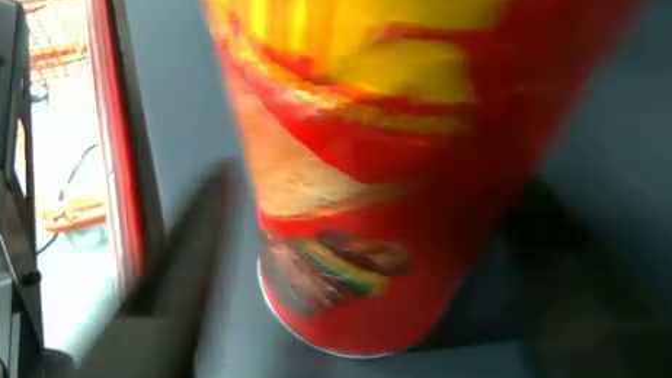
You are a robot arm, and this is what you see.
### The surface at (9, 82) nearer to the lens than the surface at (488, 304)? Return JSON.
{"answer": false}

### At what distance from the camera does the surface at (5, 98) appear in cm? Return JSON.
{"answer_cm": 36.2}

### Depth of the surface at (621, 69) from the viewer in cm? Return JSON.
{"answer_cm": 24.3}

### Is the separation between the surface at (141, 176) and the camera under 9 cm? Return JSON.
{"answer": false}

### distance camera the surface at (16, 153)
[cm] Return JSON.
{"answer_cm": 35.1}

